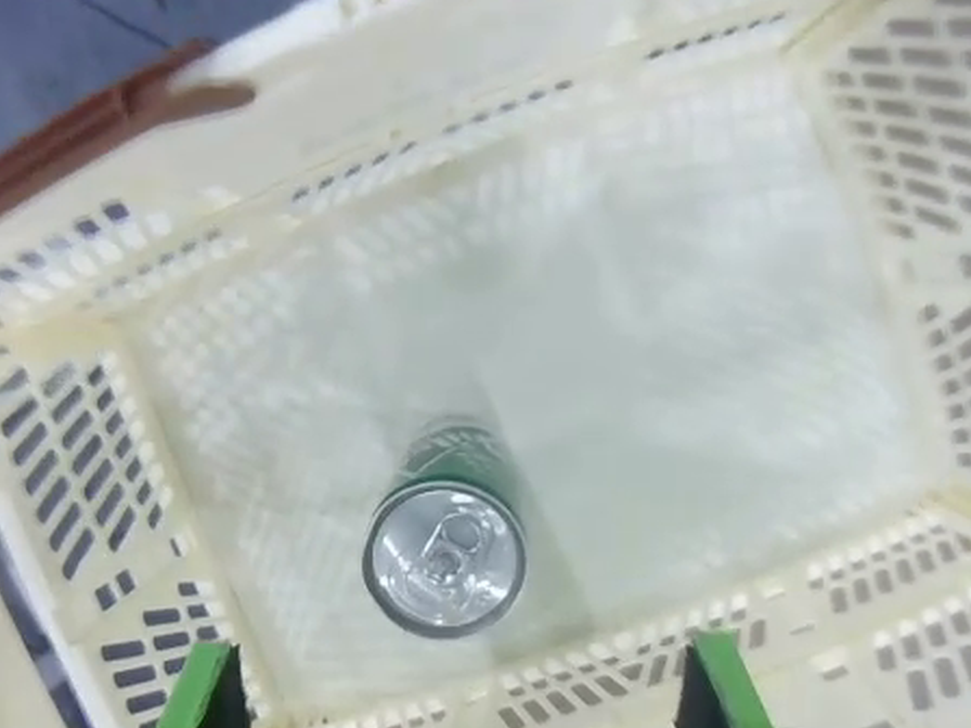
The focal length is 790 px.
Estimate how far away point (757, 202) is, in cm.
32.6
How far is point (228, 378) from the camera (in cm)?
37.3
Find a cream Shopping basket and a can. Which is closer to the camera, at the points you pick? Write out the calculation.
Cream Shopping basket: at (698, 191), depth ≈ 33.0 cm
Can: at (443, 547), depth ≈ 23.7 cm
Compare the depths: 23.7 < 33.0
Answer: can
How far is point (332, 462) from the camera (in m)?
0.374
